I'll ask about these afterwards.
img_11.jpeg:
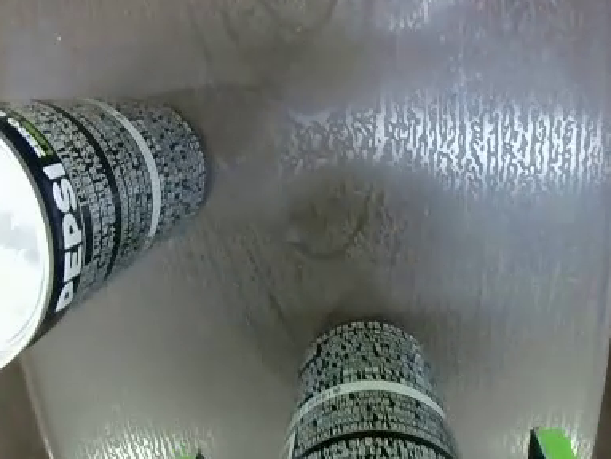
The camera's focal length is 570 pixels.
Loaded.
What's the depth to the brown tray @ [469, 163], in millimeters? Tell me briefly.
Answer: About 198 mm.
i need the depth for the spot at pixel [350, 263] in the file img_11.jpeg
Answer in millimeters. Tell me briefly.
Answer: Approximately 209 mm.
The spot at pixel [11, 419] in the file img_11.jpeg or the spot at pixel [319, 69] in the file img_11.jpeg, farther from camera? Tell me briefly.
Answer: The more distant is the spot at pixel [11, 419] in the file img_11.jpeg.
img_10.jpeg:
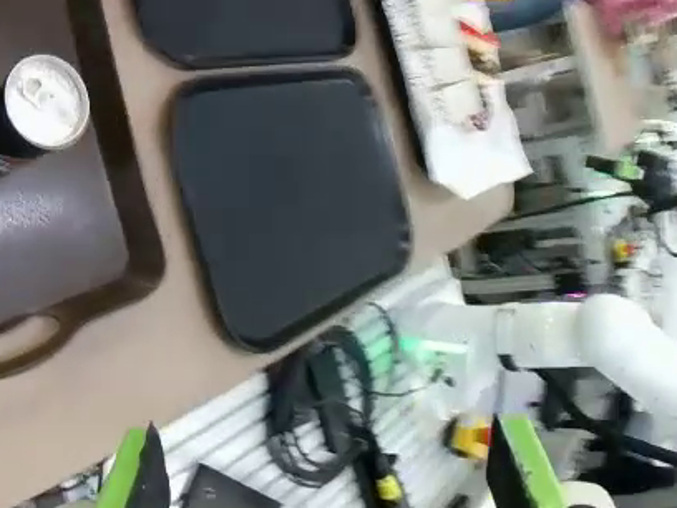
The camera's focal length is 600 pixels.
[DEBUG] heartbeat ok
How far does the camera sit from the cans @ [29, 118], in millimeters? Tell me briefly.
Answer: Roughly 280 mm from the viewpoint.
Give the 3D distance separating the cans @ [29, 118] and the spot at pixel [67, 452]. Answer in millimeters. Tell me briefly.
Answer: Around 254 mm.
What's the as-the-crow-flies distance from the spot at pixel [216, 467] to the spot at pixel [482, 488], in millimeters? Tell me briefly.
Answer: Roughly 726 mm.
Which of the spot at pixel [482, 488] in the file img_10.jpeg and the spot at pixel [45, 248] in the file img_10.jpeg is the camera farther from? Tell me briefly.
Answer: I'd go with the spot at pixel [482, 488] in the file img_10.jpeg.
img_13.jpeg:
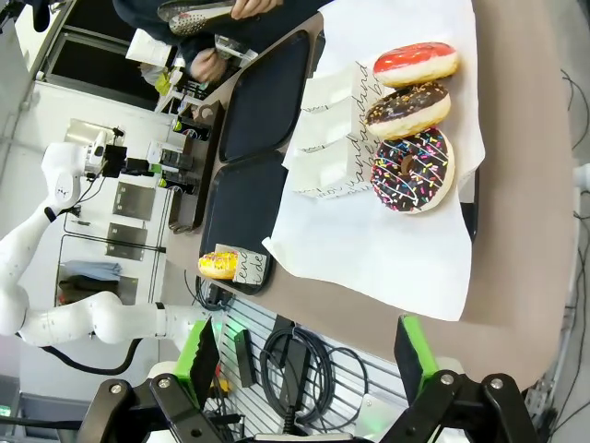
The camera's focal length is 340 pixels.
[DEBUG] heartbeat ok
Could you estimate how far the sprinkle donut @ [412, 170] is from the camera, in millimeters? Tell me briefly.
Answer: Maybe 310 mm.
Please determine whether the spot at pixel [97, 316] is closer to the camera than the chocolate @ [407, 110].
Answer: no
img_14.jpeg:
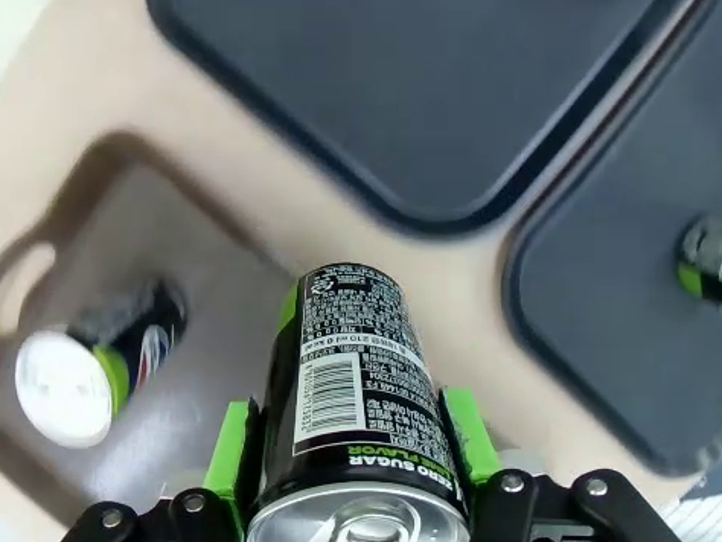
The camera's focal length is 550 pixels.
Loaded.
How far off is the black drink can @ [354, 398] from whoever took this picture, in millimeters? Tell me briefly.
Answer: I'd say 120 mm.
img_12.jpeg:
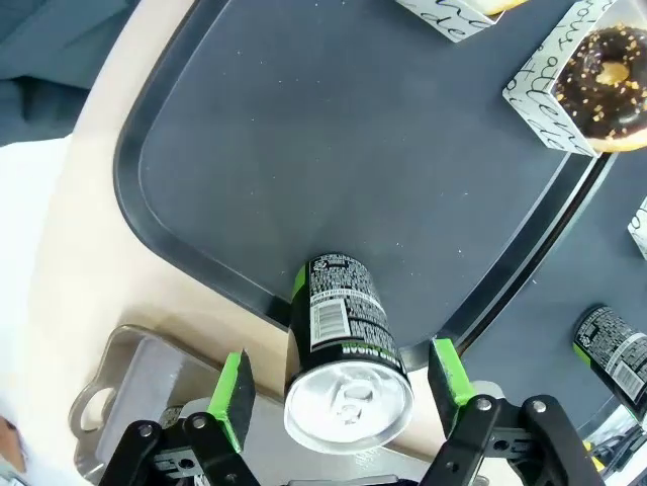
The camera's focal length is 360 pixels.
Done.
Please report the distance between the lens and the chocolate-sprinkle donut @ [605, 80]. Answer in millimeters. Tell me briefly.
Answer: 136 mm, roughly.
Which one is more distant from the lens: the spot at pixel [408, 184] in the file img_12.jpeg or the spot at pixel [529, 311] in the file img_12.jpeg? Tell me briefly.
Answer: The spot at pixel [529, 311] in the file img_12.jpeg is deeper.
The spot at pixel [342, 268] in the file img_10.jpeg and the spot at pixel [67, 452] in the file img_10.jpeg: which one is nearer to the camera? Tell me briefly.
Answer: Going with the spot at pixel [67, 452] in the file img_10.jpeg.
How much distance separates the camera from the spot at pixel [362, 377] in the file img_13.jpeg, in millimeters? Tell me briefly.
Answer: Roughly 529 mm from the viewpoint.
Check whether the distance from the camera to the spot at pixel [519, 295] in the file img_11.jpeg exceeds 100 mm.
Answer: yes
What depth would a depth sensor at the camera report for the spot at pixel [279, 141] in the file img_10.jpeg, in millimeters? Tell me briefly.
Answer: I'd estimate 613 mm.
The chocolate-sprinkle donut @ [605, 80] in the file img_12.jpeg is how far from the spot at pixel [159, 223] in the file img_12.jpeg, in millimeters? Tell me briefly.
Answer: approx 278 mm
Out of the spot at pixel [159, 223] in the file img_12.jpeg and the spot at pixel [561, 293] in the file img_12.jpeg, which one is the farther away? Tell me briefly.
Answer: The spot at pixel [561, 293] in the file img_12.jpeg, I'd say.
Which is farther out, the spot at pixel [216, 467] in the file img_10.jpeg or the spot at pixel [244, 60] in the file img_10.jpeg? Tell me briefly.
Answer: The spot at pixel [216, 467] in the file img_10.jpeg, I'd say.
